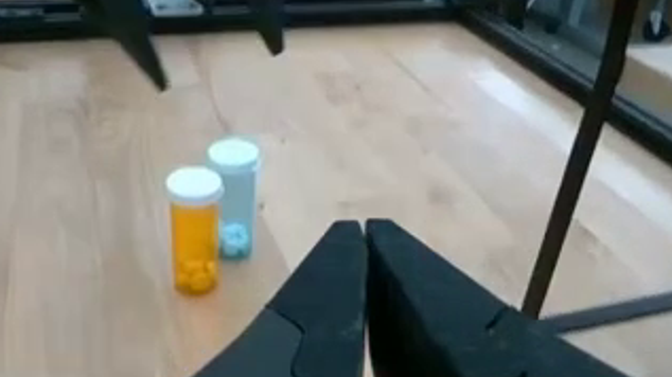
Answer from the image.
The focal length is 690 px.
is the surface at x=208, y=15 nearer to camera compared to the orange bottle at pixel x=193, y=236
No.

